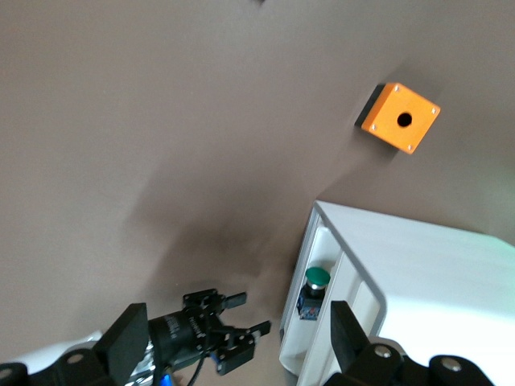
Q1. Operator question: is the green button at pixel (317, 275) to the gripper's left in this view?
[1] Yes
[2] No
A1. 2

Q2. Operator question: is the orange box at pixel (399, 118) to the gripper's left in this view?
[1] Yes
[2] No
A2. 2

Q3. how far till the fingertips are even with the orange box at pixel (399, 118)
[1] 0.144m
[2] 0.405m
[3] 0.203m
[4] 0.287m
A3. 4

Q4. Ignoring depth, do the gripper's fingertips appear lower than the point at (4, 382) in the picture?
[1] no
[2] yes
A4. 1

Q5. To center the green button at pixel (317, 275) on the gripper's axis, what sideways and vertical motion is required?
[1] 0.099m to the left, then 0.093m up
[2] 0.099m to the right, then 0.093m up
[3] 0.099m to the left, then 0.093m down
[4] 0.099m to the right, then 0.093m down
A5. 4

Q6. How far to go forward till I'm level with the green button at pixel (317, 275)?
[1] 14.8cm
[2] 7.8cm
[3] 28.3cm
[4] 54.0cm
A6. 3

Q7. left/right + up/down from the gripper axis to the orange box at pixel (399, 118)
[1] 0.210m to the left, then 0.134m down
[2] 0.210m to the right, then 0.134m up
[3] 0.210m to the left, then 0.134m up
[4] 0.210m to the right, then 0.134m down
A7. 2

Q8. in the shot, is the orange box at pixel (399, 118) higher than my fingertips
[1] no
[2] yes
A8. 2

